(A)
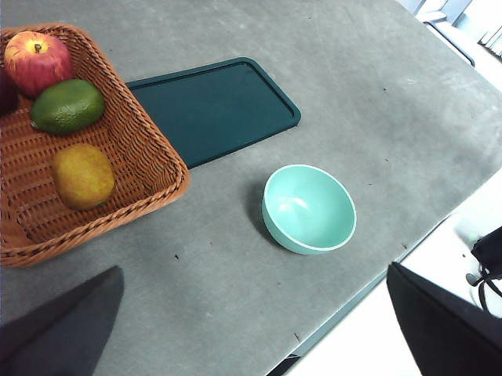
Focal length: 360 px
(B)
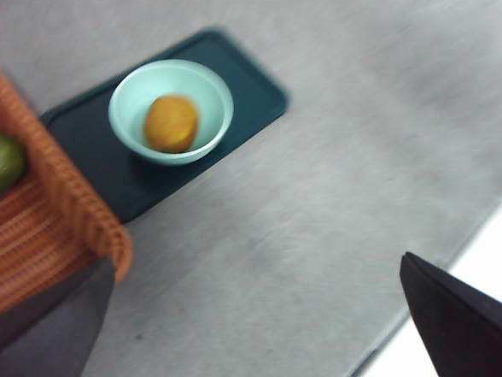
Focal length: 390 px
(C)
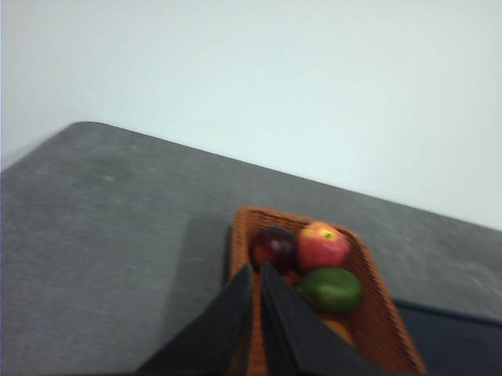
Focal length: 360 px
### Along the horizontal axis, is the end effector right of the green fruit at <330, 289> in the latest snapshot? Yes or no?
No.

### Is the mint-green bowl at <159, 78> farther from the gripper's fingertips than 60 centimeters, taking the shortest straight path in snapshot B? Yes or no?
No.

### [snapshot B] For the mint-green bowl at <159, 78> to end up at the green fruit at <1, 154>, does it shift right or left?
Left.

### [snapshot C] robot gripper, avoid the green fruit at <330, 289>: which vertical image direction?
Up.

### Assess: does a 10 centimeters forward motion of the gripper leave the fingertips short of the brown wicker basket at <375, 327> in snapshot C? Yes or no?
Yes.

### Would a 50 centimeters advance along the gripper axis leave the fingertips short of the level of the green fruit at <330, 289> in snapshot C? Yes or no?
No.

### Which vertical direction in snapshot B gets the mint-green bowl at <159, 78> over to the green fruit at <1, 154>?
Down.

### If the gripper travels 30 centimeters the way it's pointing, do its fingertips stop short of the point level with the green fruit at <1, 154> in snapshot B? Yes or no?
No.

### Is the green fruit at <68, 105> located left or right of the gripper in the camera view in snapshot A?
Left.

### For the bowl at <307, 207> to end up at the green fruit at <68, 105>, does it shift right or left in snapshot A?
Left.

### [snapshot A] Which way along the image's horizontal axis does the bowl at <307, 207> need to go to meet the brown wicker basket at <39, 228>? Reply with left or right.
Left.

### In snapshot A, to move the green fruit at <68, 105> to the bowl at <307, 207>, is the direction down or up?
Down.

